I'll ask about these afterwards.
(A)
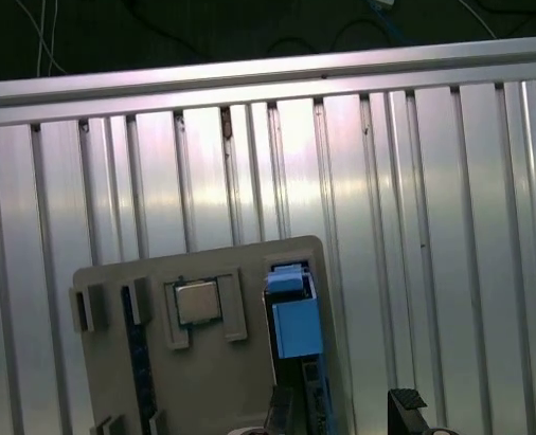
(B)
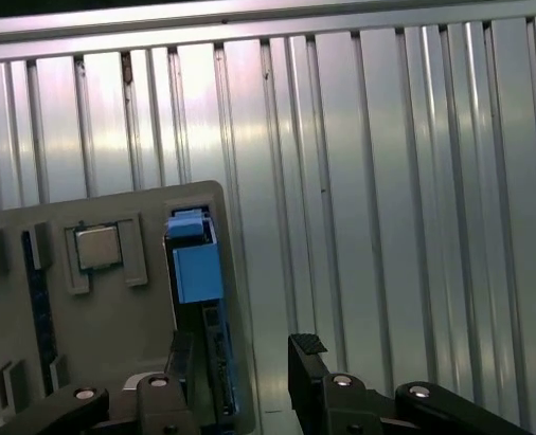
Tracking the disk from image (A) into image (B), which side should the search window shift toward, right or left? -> Left.
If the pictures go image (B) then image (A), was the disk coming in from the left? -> Yes.
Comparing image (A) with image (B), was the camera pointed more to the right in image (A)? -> No.
